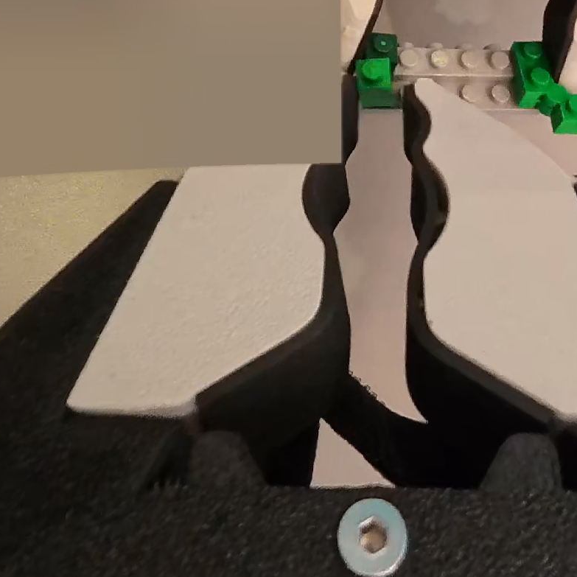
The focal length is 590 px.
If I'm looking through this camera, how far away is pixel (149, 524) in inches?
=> 2.3 in
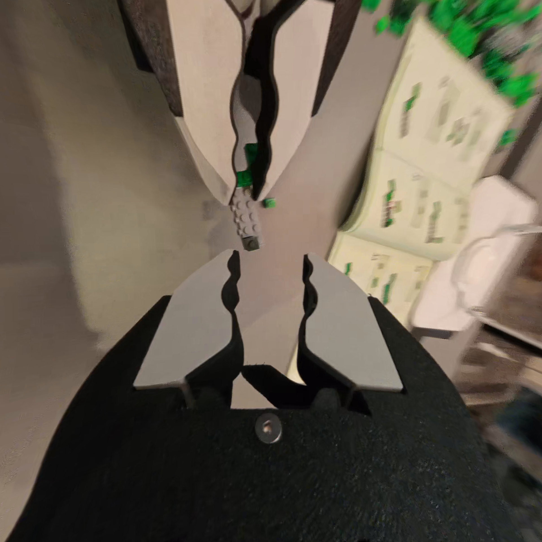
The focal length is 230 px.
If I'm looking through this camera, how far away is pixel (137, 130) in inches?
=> 6.3 in
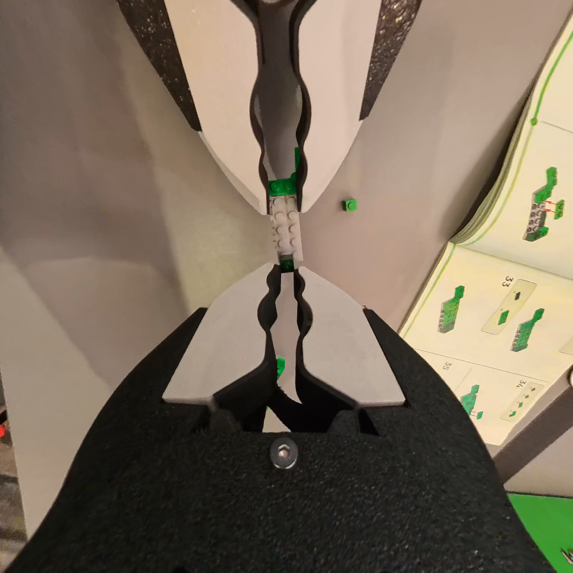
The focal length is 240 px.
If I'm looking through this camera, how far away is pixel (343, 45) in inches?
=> 3.3 in
